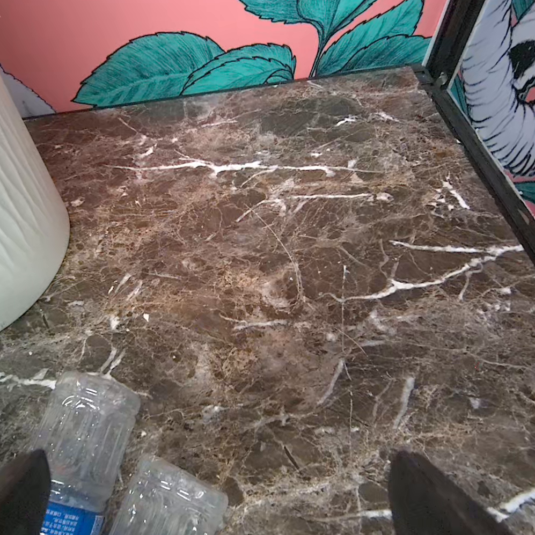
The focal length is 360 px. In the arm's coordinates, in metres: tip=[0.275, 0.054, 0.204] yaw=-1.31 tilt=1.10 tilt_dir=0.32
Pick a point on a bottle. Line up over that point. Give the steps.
Bottle: pixel (168, 521)
Spot straight below the gripper: (247, 520)
Offset right in the picture ≈ -0.041 m
Offset up in the picture ≈ -0.003 m
Picture right, in the arm's axes = (cos(yaw), sin(yaw)) = (cos(-1.31), sin(-1.31)) = (0.258, -0.966)
Picture up, in the arm's axes = (-sin(yaw), cos(yaw)) = (0.966, 0.258)
Move = offset right × picture right + offset up × picture up = -0.041 × (0.258, -0.966) + (-0.003) × (0.966, 0.258) = (-0.013, 0.039) m
New position = tip + move = (0.275, 0.054) + (-0.013, 0.039) = (0.262, 0.093) m
Length of the move = √((-0.013)² + 0.039²) = 0.041 m
Lined up to begin with (within 0.02 m)? 0.041 ≥ 0.02, so no
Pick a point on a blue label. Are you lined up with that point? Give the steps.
Blue label: pixel (71, 528)
Spot straight below the gripper: (247, 520)
Offset right in the picture ≈ -0.101 m
Offset up in the picture ≈ -0.005 m
Picture right, in the arm's axes = (cos(yaw), sin(yaw)) = (cos(-1.31), sin(-1.31)) = (0.258, -0.966)
Picture up, in the arm's axes = (-sin(yaw), cos(yaw)) = (0.966, 0.258)
Move = offset right × picture right + offset up × picture up = -0.101 × (0.258, -0.966) + (-0.005) × (0.966, 0.258) = (-0.031, 0.096) m
New position = tip + move = (0.275, 0.054) + (-0.031, 0.096) = (0.244, 0.150) m
Length of the move = √((-0.031)² + 0.096²) = 0.101 m
Lined up (within 0.02 m)? 0.101 ≥ 0.02, so no
